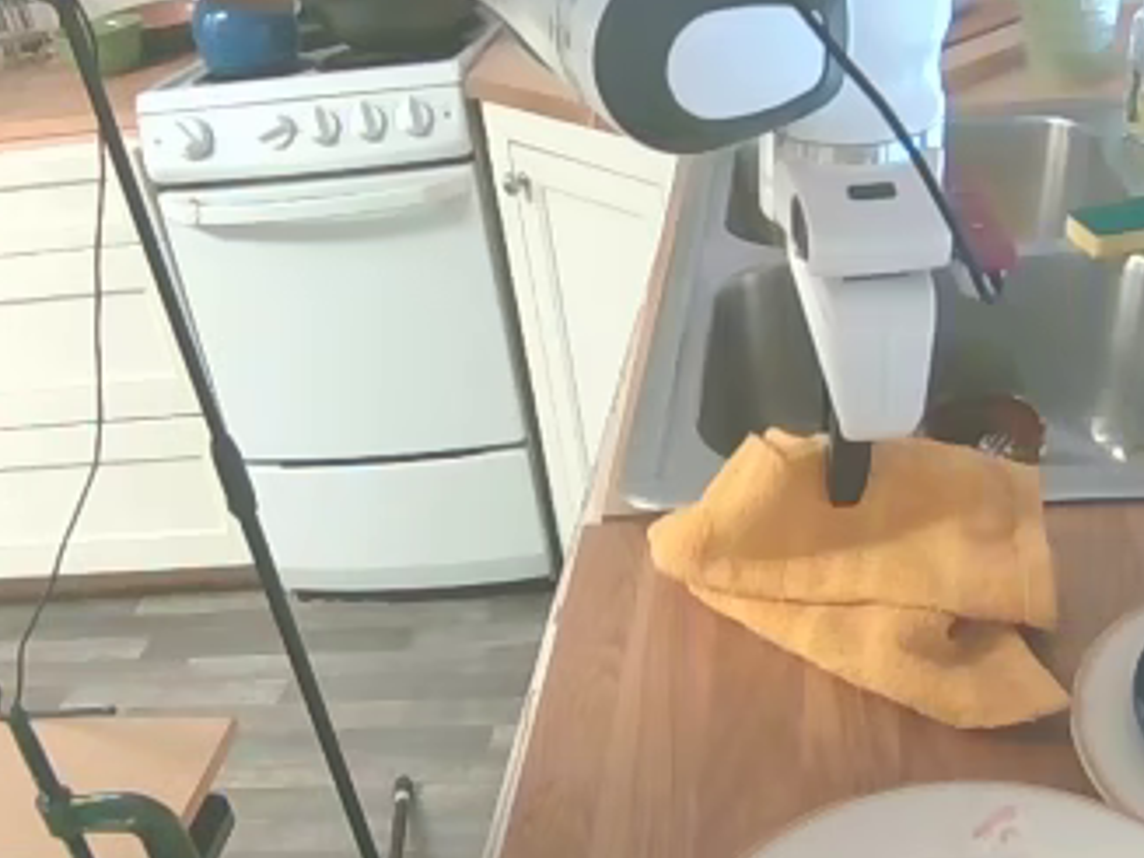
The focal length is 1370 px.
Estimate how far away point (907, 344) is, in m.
0.61
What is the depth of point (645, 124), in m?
0.56
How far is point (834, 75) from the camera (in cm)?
57.3
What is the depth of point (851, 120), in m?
0.61
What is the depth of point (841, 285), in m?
0.61
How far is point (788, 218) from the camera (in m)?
0.63
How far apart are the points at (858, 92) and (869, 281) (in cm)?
8.2
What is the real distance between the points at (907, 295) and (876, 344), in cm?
2.5
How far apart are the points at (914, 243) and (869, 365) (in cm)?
5.7
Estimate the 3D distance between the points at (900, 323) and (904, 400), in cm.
3.7
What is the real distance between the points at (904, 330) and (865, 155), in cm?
8.1
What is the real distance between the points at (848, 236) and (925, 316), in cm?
5.0
